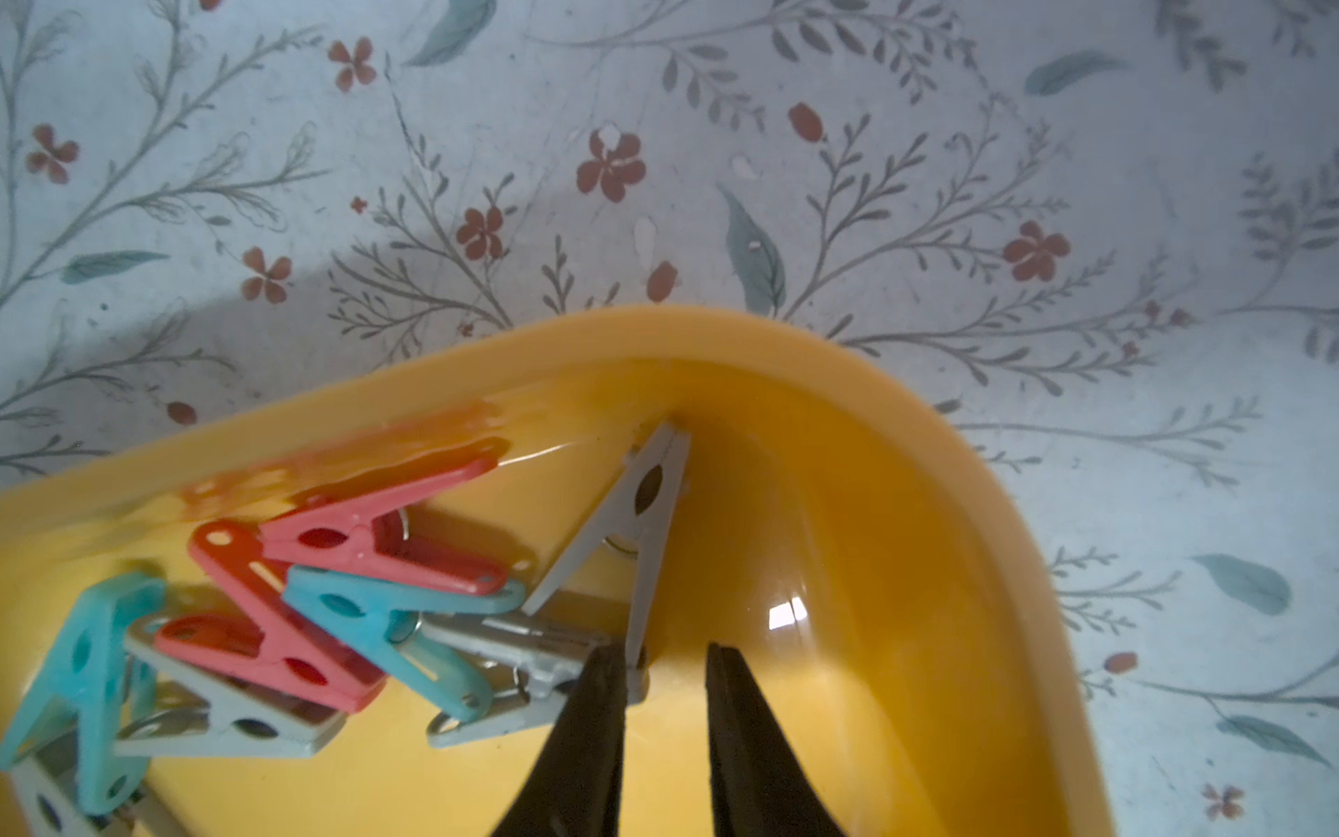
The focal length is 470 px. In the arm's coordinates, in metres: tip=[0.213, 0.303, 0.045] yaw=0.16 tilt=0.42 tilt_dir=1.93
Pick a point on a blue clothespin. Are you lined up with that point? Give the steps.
Blue clothespin: pixel (118, 602)
Where the gripper would land: (675, 614)
Error right in the image ≈ -0.138 m
Error up in the image ≈ 0.004 m
Image right, in the arm's axes = (cos(yaw), sin(yaw)) = (cos(0.16), sin(0.16)) = (0.987, 0.159)
Image up, in the arm's axes = (-sin(yaw), cos(yaw)) = (-0.159, 0.987)
Move = error right · image right + error up · image up = -0.138 · (0.987, 0.159) + 0.004 · (-0.159, 0.987) = (-0.137, -0.018) m
New position = tip + move = (0.213, 0.303) + (-0.137, -0.018) = (0.076, 0.285) m
Length of the move = √((-0.137)² + (-0.018)²) = 0.138 m
Lined up (within 0.02 m)? 0.138 ≥ 0.02, so no
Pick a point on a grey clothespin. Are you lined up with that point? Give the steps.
Grey clothespin: pixel (244, 722)
Where the gripper would land: (675, 614)
Error right in the image ≈ -0.106 m
Error up in the image ≈ -0.023 m
Image right, in the arm's axes = (cos(yaw), sin(yaw)) = (cos(0.16), sin(0.16)) = (0.987, 0.159)
Image up, in the arm's axes = (-sin(yaw), cos(yaw)) = (-0.159, 0.987)
Move = error right · image right + error up · image up = -0.106 · (0.987, 0.159) + (-0.023) · (-0.159, 0.987) = (-0.101, -0.040) m
New position = tip + move = (0.213, 0.303) + (-0.101, -0.040) = (0.112, 0.263) m
Length of the move = √((-0.101)² + (-0.040)²) = 0.109 m
Lined up (within 0.02 m)? 0.109 ≥ 0.02, so no
